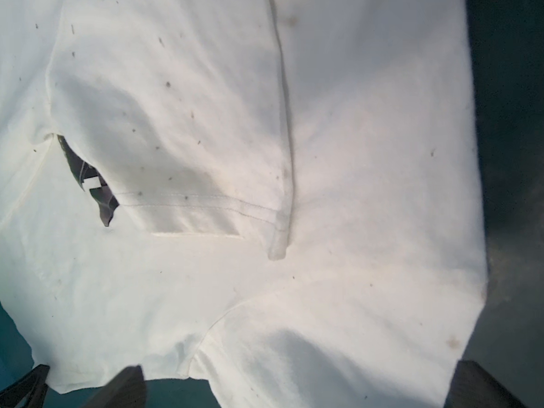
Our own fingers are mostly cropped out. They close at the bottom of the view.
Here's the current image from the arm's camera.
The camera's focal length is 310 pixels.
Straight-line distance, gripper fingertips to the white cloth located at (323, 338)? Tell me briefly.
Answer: Around 88 mm, I'd say.
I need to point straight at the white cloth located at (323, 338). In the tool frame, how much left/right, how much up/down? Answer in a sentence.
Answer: You'd move 23 mm right and 54 mm down.
